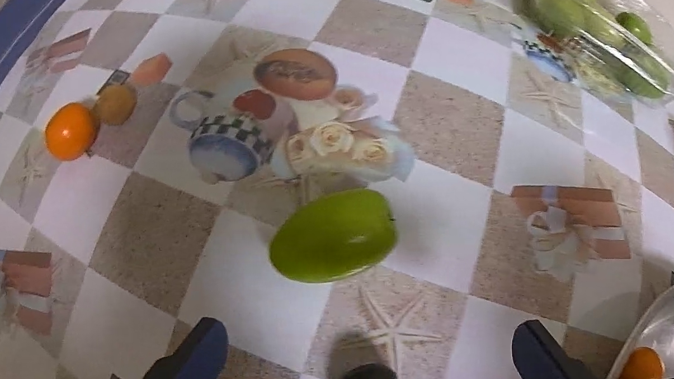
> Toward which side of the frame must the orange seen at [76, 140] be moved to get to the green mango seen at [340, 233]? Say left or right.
right
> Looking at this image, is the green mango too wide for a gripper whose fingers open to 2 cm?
yes
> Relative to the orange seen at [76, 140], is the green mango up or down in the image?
down
